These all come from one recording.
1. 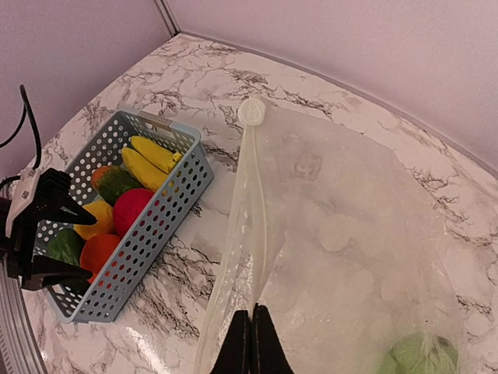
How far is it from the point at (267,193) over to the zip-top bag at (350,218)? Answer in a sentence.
The distance of the point at (267,193) from the zip-top bag at (350,218) is about 105 mm.
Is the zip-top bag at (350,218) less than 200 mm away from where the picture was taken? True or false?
False
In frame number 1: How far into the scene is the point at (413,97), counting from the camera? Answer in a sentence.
Relative to the camera, the point at (413,97) sits at a depth of 347 mm.
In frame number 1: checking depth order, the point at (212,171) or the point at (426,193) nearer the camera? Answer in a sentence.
For the point at (212,171) versus the point at (426,193), closer to the camera is the point at (426,193).
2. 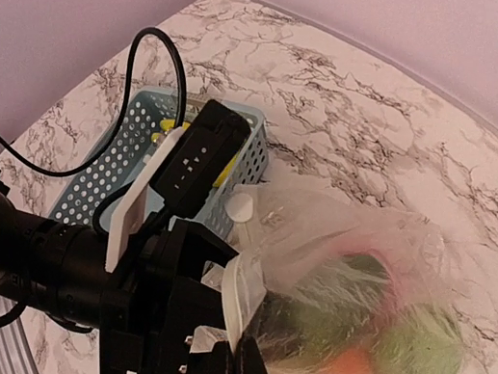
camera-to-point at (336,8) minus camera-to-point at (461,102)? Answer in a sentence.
The camera's distance to the point at (336,8) is greater than its distance to the point at (461,102) by 108 mm.
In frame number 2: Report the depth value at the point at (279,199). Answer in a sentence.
Seen from the camera, the point at (279,199) lies at a depth of 403 mm.
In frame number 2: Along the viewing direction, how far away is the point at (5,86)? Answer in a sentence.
From the look of it, the point at (5,86) is 600 mm from the camera.
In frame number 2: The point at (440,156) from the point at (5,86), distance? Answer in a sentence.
A string stretched from the point at (440,156) to the point at (5,86) would measure 862 mm.
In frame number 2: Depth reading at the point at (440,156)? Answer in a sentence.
The point at (440,156) has a depth from the camera of 381 mm.
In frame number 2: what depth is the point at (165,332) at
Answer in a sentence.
The point at (165,332) lies at roughly 143 mm from the camera.
